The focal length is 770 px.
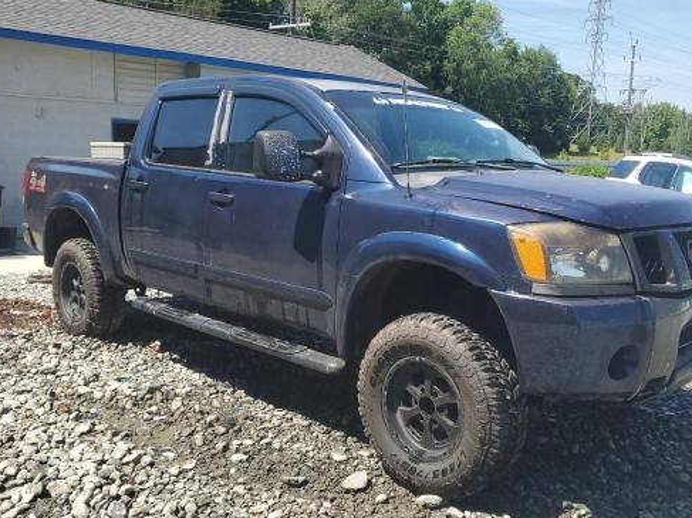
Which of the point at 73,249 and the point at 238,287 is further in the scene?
the point at 73,249

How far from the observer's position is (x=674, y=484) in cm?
396

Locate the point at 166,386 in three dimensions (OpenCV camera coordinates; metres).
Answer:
(-1.21, 0.86, 5.20)

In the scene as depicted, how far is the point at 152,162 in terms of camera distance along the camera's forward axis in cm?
543

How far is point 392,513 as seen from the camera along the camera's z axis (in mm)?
3650

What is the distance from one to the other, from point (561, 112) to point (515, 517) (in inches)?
2461

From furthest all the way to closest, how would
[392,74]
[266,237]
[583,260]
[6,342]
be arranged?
1. [392,74]
2. [6,342]
3. [266,237]
4. [583,260]

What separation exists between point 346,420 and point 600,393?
185 centimetres

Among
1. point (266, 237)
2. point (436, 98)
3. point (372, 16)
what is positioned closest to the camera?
point (266, 237)

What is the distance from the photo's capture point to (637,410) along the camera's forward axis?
16.0 ft

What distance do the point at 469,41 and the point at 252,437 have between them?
58.2 m

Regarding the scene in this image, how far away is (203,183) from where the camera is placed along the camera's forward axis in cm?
488

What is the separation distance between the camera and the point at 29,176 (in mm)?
6797

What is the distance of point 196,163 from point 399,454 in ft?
7.86

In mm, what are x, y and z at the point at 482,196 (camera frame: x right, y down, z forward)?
(646, -296, 3611)

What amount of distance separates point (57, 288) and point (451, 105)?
11.9ft

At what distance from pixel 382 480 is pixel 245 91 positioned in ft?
8.32

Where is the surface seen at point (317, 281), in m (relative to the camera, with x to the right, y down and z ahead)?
(-0.15, 0.12, 4.16)

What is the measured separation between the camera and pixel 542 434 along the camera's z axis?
4.47 m

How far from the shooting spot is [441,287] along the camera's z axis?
4.04m

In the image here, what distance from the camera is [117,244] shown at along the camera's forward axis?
572 cm

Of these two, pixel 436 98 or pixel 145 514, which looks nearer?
pixel 145 514

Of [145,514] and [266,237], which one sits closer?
[145,514]
